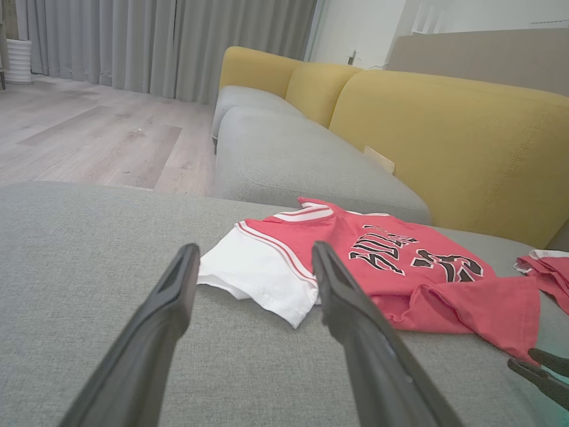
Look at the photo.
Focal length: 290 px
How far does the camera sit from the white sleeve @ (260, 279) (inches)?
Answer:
Its depth is about 10.9 in.
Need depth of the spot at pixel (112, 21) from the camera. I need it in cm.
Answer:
It's 294.9 cm away.
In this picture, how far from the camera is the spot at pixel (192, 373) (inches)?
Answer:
Around 7.6 in.
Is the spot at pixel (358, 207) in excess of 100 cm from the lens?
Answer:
No.
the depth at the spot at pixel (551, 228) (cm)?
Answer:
Roughly 81.7 cm from the viewpoint.
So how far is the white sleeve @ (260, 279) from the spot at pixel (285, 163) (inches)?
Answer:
About 20.8 in.
